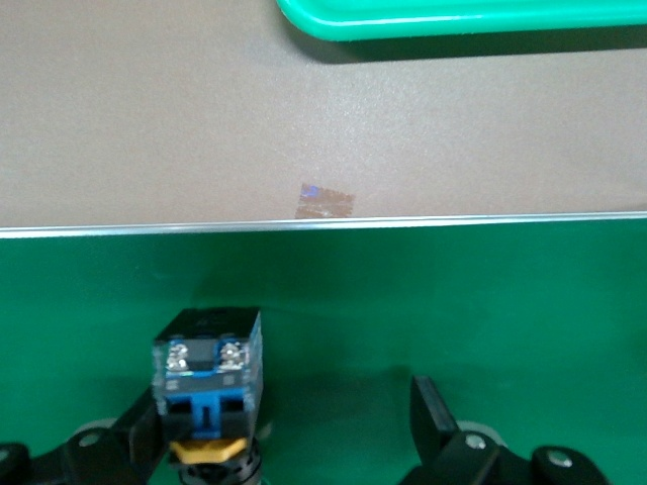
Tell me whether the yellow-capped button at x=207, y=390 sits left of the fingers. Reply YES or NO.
YES
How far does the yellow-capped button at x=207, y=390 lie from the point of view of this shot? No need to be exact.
around 12 centimeters
